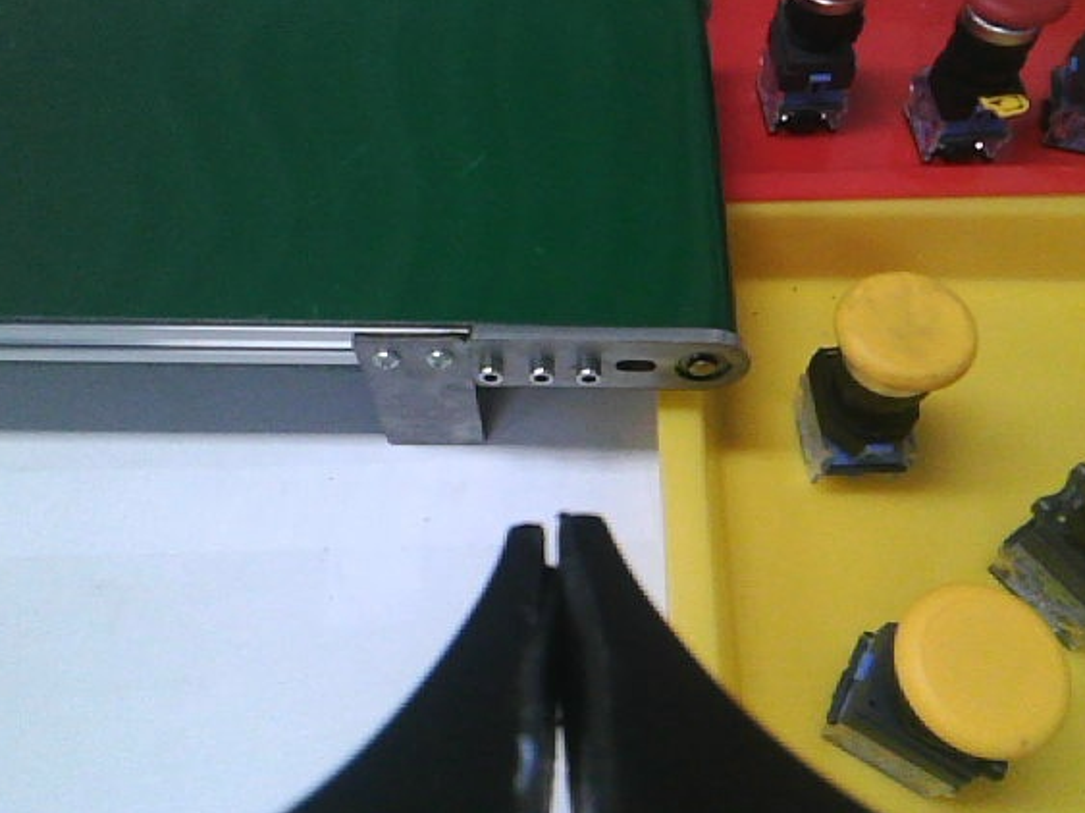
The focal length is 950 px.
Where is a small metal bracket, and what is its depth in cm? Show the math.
Pixel: (421, 376)
Opposite edges: (370, 389), (475, 389)
Size in pixels = 475 - 370 = 105 px
True size ≈ 3.3 cm
Distance = focal length * true size / size in pixels = 950 * 3.3 / 105 = 29.9 cm
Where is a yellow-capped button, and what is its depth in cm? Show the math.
Pixel: (981, 665)
Opposite edges: (927, 724), (1036, 615)
Size in pixels = sqrt((1036 - 927)^2 + (724 - 615)^2) = 154 px
True size ≈ 3.7 cm
Distance = focal length * true size / size in pixels = 950 * 3.7 / 154 = 22.8 cm
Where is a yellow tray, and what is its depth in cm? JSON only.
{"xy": [789, 565], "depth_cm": 30.4}
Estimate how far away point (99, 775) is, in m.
0.276
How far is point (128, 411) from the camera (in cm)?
33.8
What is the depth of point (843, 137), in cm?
40.0
